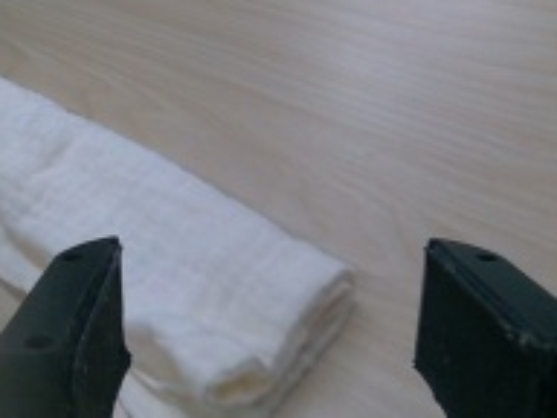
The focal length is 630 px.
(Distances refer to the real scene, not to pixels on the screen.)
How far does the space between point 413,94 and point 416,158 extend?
0.042m

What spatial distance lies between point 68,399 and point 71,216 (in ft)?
0.545

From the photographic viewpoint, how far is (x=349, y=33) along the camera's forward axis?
0.326 meters

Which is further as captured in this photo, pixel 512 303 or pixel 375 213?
pixel 375 213

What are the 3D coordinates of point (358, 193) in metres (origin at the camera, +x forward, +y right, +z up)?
(0.245, 0.030, 0.006)

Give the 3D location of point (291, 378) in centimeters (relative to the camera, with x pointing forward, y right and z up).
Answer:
(18.9, 0.4, -5.1)

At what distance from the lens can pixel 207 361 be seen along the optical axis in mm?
176

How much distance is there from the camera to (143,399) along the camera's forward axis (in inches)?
7.49

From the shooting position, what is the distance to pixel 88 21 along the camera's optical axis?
38.5 centimetres

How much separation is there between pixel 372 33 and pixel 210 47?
0.084 metres

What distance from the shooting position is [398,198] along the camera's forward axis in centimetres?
24.0

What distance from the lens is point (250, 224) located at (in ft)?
0.676

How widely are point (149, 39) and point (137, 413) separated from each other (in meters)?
0.233

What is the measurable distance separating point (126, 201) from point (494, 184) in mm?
133

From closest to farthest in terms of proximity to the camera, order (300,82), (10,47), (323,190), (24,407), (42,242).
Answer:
1. (24,407)
2. (42,242)
3. (323,190)
4. (300,82)
5. (10,47)

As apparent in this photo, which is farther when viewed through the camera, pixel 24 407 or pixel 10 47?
pixel 10 47

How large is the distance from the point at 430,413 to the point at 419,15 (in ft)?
0.705

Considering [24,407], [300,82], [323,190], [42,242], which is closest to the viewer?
[24,407]

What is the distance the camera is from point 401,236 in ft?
0.745

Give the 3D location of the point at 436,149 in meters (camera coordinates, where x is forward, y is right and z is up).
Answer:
(0.256, 0.061, 0.023)

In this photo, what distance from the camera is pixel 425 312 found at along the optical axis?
0.101 meters

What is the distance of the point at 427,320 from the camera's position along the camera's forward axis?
0.100 metres
